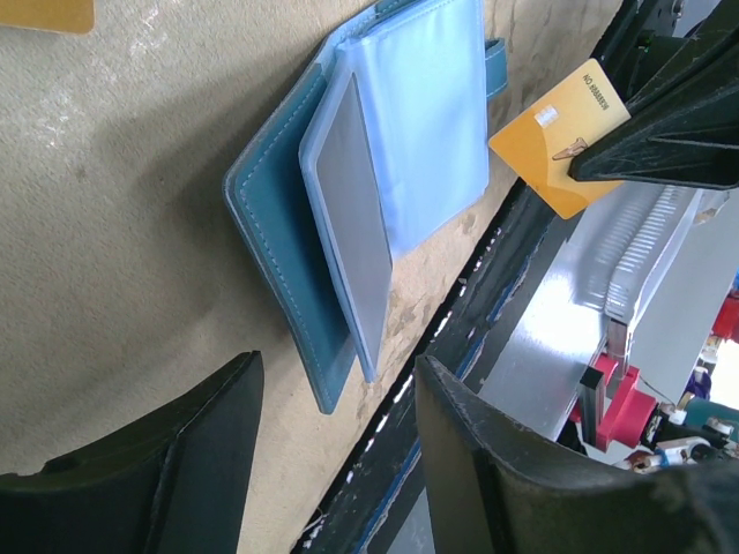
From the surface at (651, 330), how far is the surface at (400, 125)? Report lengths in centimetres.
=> 259.7 centimetres
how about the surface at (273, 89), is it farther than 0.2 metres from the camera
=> nope
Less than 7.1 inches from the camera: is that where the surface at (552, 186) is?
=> nope
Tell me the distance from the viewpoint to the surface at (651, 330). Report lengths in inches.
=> 93.8 inches
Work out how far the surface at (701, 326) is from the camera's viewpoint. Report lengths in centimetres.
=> 234.1 centimetres
